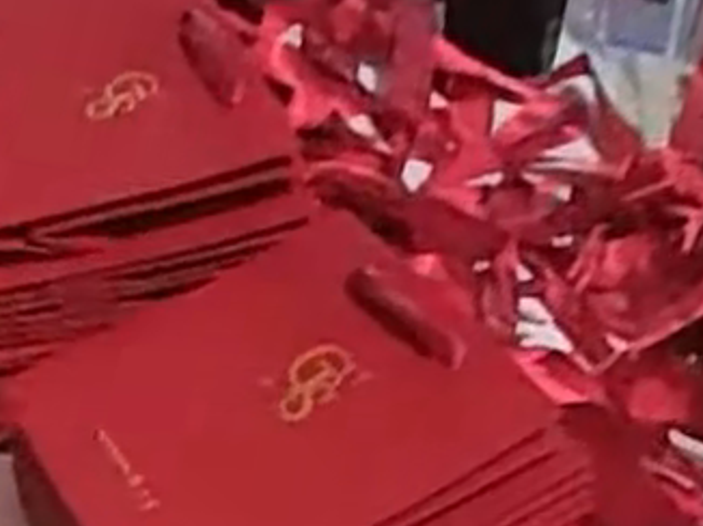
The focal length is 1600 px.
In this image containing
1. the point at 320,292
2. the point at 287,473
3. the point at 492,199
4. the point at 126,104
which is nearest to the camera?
the point at 287,473

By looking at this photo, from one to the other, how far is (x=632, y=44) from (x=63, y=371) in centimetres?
45.1

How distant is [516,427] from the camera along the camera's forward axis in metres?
0.47

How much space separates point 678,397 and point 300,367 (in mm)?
183

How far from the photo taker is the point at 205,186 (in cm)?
58.2

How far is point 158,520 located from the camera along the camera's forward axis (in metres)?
0.49

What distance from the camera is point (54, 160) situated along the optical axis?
59.3 centimetres

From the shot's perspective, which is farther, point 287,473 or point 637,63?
point 637,63

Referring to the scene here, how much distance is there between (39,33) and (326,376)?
0.24 meters

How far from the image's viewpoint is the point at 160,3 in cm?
68.2

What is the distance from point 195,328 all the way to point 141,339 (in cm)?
2.1

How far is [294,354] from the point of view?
532 millimetres

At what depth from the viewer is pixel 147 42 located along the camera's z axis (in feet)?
2.14

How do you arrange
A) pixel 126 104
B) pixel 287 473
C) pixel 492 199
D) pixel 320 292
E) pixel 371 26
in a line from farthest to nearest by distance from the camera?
pixel 371 26, pixel 492 199, pixel 126 104, pixel 320 292, pixel 287 473

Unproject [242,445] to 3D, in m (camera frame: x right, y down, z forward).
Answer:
(-0.035, 0.058, 0.505)

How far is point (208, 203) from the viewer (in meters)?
0.58

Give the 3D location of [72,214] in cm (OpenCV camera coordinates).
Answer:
(-10.0, -1.7, 57.6)

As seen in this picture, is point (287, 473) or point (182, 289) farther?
point (182, 289)

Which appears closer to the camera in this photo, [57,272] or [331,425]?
[331,425]

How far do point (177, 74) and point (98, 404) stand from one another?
0.484 ft

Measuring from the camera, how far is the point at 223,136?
0.59 metres

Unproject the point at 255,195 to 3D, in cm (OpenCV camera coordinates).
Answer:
(-3.5, -2.5, 58.7)

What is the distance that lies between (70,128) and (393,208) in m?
0.14
